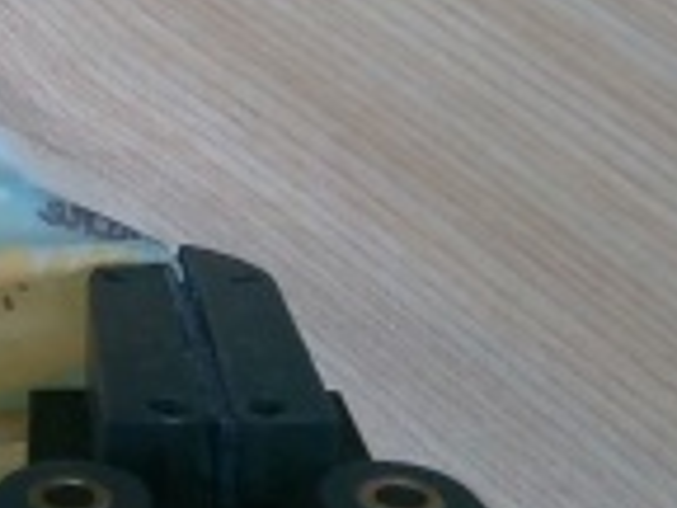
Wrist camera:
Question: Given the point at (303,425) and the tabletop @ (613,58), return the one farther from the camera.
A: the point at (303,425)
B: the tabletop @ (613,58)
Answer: B

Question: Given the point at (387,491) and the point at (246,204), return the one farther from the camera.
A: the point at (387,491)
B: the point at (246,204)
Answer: B

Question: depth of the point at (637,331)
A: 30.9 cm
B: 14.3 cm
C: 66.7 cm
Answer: B

